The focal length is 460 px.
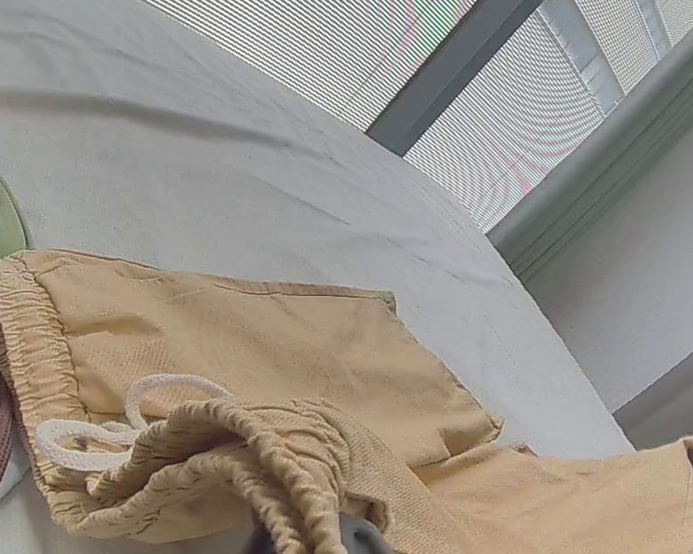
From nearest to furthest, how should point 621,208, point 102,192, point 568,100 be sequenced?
point 102,192
point 568,100
point 621,208

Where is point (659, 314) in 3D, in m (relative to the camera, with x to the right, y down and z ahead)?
(1.403, 0.160, 1.835)

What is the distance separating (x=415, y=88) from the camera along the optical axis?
4.973ft

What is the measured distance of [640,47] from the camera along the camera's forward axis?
158.3 centimetres

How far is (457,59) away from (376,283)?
3.725 ft

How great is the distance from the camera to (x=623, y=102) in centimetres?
171.2

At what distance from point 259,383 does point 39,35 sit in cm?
52.6

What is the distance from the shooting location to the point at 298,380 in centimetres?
32.9

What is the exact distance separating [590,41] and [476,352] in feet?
4.813

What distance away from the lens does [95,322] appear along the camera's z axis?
21.2cm

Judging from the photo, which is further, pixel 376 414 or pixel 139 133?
pixel 139 133

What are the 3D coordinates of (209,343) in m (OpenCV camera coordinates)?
(-0.088, 0.043, 0.287)

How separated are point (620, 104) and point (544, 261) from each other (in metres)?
0.796

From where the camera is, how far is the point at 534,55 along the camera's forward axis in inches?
58.54

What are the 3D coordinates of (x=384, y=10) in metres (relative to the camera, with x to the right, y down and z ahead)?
(0.127, -0.821, 1.296)

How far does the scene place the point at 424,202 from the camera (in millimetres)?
1260

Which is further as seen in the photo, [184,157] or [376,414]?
[184,157]

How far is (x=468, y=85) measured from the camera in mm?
1481

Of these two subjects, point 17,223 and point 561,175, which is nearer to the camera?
point 17,223

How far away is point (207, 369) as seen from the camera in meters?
0.261

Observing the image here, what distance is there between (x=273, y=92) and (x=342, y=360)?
2.763 feet

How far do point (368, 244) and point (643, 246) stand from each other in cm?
181.7

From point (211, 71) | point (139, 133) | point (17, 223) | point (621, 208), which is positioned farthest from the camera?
point (621, 208)
